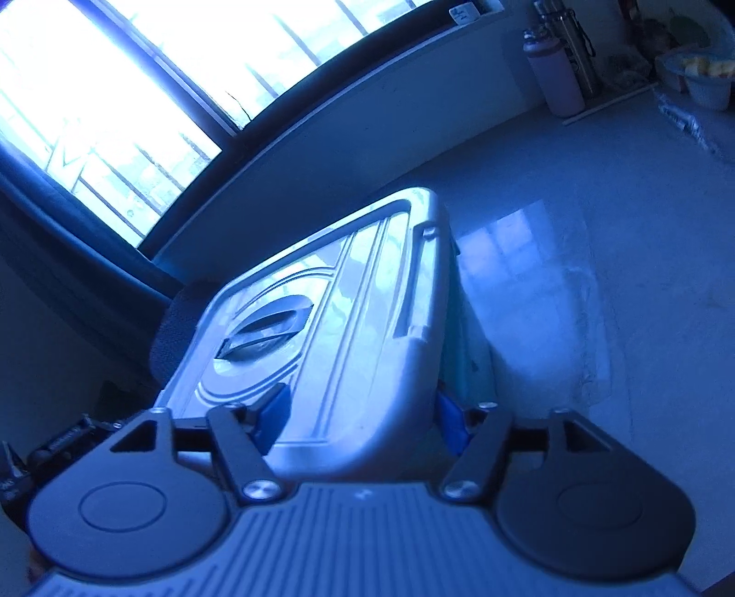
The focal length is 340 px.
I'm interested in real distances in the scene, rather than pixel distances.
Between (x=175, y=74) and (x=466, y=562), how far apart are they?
1.055 meters

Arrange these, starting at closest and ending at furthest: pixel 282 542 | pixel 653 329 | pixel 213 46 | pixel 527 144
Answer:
pixel 282 542 → pixel 653 329 → pixel 527 144 → pixel 213 46

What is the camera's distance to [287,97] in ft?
2.411

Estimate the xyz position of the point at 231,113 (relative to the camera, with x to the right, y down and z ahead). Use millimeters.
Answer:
(-367, -523, 787)

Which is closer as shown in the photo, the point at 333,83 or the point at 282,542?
the point at 282,542

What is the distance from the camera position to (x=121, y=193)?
912 mm

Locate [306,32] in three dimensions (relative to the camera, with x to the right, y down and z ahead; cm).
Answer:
(-14.3, -67.4, 64.3)

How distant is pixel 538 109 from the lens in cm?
57.1

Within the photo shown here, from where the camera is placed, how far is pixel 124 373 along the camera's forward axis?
1.103 meters

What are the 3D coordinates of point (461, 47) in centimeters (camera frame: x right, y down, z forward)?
(19.9, -51.4, 52.3)

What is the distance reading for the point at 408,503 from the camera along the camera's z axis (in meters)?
0.051

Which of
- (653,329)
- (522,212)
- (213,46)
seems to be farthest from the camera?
(213,46)

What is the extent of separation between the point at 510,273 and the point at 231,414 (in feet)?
1.253

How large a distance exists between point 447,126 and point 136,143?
3.002 ft

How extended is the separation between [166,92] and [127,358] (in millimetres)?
942

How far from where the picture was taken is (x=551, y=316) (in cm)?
32.1

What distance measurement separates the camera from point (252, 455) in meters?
0.066

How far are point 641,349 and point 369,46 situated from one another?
80.1 centimetres

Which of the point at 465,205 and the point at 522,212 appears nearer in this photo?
the point at 522,212

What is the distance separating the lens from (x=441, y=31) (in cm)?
54.1

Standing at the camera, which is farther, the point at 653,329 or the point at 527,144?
the point at 527,144

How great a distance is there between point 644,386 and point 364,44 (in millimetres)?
839

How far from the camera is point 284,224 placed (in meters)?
0.866
